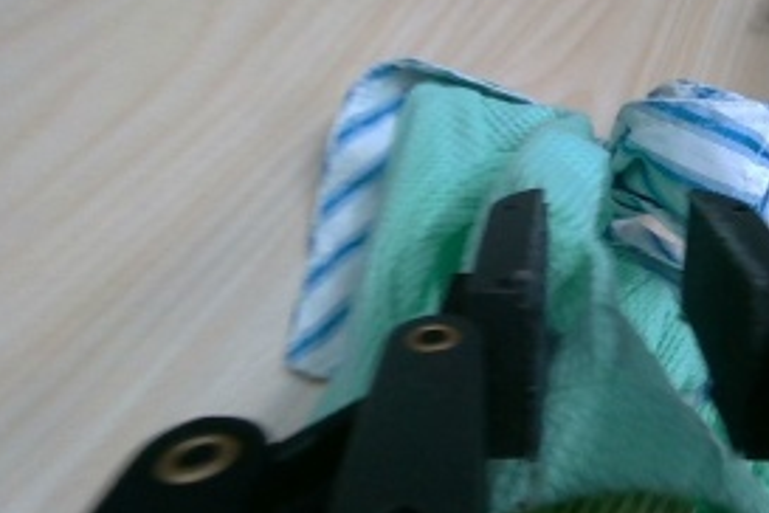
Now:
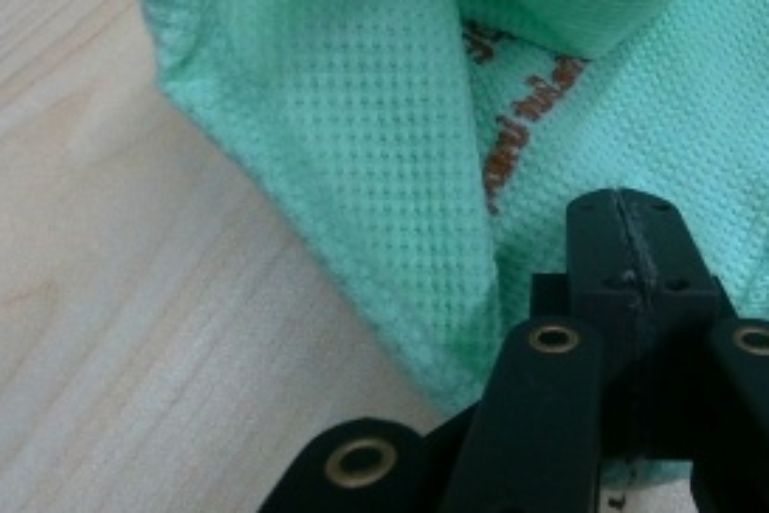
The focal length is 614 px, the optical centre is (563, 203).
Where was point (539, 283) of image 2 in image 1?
on the gripper
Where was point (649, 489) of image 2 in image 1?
out of view
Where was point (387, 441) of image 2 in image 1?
on the gripper
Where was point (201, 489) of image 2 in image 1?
out of view
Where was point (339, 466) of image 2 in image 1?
on the gripper
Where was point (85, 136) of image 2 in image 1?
out of view
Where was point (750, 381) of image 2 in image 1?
on the gripper
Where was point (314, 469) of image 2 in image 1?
on the gripper
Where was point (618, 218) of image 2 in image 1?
on the gripper
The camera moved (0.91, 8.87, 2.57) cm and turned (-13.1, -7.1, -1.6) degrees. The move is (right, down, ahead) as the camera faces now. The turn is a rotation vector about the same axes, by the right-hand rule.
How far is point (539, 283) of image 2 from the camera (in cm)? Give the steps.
In image 1: it moves with the camera, so can't triangulate
Depth by eye ~ 8.7 cm
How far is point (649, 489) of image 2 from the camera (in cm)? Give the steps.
In image 1: out of view, so can't triangulate
Depth by eye ~ 8.7 cm
